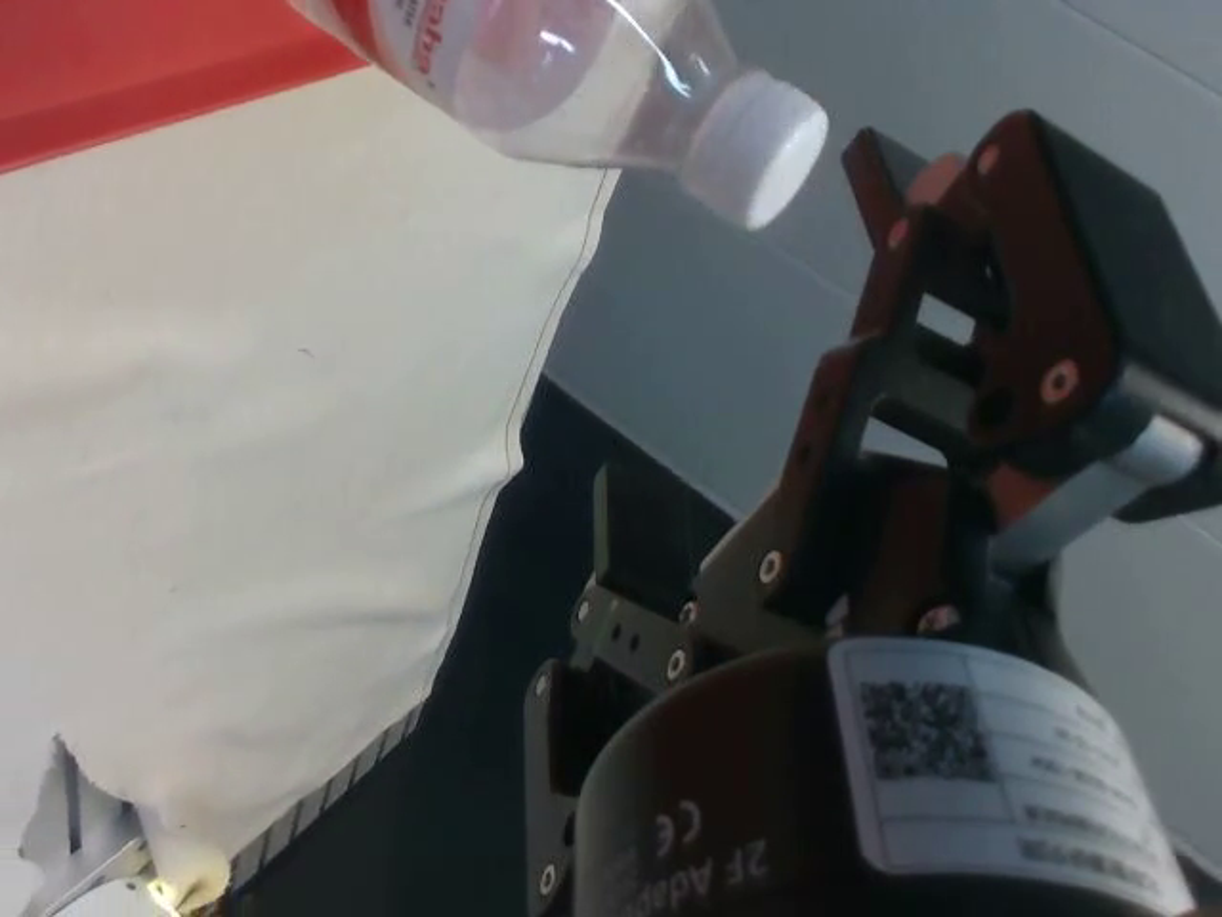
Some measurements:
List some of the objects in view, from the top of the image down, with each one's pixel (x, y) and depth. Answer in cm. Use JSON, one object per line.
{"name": "red tray", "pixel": [77, 75], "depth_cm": 37.6}
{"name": "clear plastic bottle", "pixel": [653, 85], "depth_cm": 25.6}

